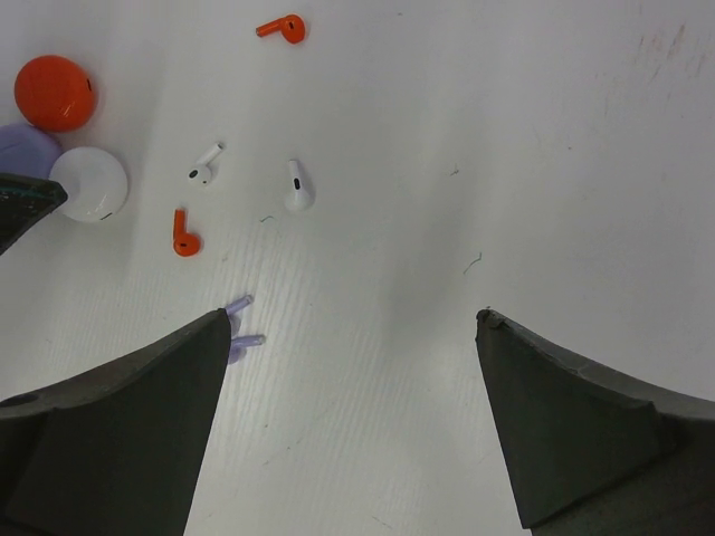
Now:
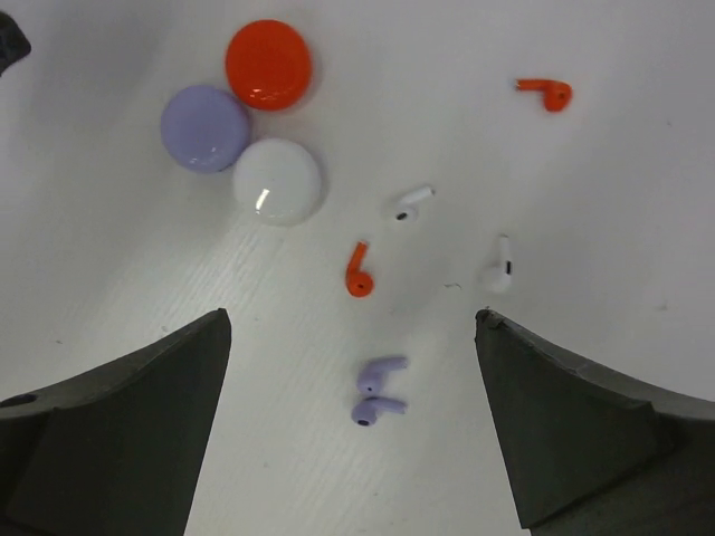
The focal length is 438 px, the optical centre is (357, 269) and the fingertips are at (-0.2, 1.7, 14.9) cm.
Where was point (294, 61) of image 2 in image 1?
[68, 82]
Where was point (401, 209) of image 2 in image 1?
[192, 168]
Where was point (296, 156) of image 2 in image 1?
[96, 158]
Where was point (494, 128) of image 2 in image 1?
[254, 75]
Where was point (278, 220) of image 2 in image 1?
[96, 215]
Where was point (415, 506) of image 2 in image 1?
[303, 426]
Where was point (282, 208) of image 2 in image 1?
[93, 203]
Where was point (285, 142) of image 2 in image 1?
[85, 150]
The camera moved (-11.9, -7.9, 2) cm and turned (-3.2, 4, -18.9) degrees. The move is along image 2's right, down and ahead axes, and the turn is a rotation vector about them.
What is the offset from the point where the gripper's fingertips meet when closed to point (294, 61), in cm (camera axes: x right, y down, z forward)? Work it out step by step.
Match in image 1: (68, 82)
Lens distortion: small
With the camera's turn undone = (68, 82) rotated by (3.2, -4, 18.9) degrees = (100, -53)
Shift in x = 100 - 294 = -194 px
Pixels from centre = 100 - 357 = -257 px
Depth = (focal length * move right - pixels from centre * move ahead) / shift = (438 * (-11.9) - (-257) * 2) / (-194) = (-5212.2 - (-514)) / (-194) = -4698.2 / (-194) = 24.2 cm
Right of the camera = (x - centre x) * depth / focal length = (294 - 357) * 24.2 / 438 = -3.5 cm
Down from the camera = (y - centre y) * depth / focal length = (61 - 269) * 24.2 / 438 = -11.5 cm
Offset = (right, down, depth) - fingertips = (-3.5, -11.5, 24.2) - (-0.2, 1.7, 14.9) = (-3.3, -13.2, 9.3) cm
Between the fingers? no
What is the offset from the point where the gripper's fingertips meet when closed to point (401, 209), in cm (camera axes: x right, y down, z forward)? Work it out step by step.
Match in image 1: (192, 168)
Lens distortion: small
With the camera's turn undone = (192, 168) rotated by (3.2, -4, 18.9) degrees = (201, 84)
Shift in x = 201 - 401 = -200 px
Pixels from centre = 201 - 357 = -156 px
Depth = (focal length * move right - pixels from centre * move ahead) / shift = (438 * (-11.9) - (-156) * 2) / (-200) = (-5212.2 - (-312)) / (-200) = -4900.2 / (-200) = 24.5 cm
Right of the camera = (x - centre x) * depth / focal length = (401 - 357) * 24.5 / 438 = 2.5 cm
Down from the camera = (y - centre y) * depth / focal length = (209 - 269) * 24.5 / 438 = -3.4 cm
Offset = (right, down, depth) - fingertips = (2.5, -3.4, 24.5) - (-0.2, 1.7, 14.9) = (2.7, -5.1, 9.6) cm
Between the fingers? no
